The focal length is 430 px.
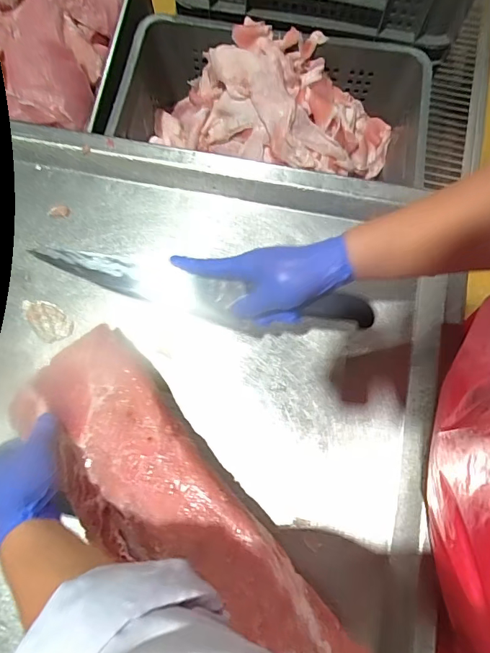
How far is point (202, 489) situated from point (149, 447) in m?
0.07

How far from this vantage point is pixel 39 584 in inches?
11.46

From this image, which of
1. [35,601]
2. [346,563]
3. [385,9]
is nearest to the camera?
[35,601]

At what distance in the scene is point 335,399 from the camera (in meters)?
0.52

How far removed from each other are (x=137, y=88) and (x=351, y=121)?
1.307 ft

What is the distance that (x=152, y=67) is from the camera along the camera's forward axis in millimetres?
836

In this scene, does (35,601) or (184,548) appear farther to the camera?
(184,548)

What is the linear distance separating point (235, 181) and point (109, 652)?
0.49 m

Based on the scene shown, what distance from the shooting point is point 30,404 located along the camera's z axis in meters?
0.47

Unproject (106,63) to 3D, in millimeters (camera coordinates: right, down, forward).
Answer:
(-264, -502, 818)

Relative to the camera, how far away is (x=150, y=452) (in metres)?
0.44

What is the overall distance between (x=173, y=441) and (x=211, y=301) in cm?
15.0

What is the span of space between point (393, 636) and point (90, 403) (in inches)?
15.58

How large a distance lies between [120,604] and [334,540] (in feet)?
0.95

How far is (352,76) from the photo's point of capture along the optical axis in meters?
0.80

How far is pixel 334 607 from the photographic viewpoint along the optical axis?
45.7cm

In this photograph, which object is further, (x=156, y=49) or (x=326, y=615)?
(x=156, y=49)

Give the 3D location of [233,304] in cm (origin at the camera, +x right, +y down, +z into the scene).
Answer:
(-1.1, -2.3, 44.1)

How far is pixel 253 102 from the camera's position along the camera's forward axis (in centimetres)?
72.0

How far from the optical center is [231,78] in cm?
72.4

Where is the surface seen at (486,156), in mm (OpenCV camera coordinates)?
(886, -627, 1578)

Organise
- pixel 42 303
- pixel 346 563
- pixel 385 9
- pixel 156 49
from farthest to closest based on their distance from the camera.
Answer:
pixel 156 49 > pixel 385 9 > pixel 42 303 > pixel 346 563

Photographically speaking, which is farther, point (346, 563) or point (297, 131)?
point (297, 131)
